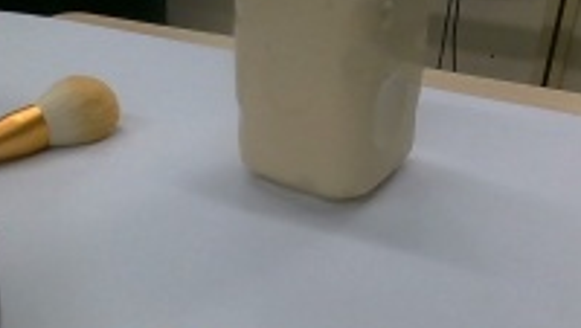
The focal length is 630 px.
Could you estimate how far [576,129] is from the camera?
419 mm

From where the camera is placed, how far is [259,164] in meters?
0.345

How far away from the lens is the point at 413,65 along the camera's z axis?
33.0cm

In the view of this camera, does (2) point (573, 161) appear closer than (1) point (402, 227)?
No

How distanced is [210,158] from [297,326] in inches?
6.13

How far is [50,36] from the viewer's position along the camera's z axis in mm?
606

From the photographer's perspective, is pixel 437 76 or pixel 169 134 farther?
pixel 437 76

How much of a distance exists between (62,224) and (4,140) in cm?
8.5

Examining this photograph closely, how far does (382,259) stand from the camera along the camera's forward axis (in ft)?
0.954

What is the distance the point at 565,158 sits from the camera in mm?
383

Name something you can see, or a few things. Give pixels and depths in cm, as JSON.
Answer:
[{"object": "cream square cup", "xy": [332, 74], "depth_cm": 29.7}]

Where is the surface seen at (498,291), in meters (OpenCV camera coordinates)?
(0.088, 0.055, 0.271)

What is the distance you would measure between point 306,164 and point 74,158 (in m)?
0.150

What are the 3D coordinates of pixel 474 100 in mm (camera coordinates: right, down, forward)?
(130, -45, 462)

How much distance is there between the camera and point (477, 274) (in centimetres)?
28.1

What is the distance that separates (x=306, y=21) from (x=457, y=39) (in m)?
1.343

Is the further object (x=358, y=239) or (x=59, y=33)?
(x=59, y=33)

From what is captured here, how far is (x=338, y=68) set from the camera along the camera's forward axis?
0.964 feet
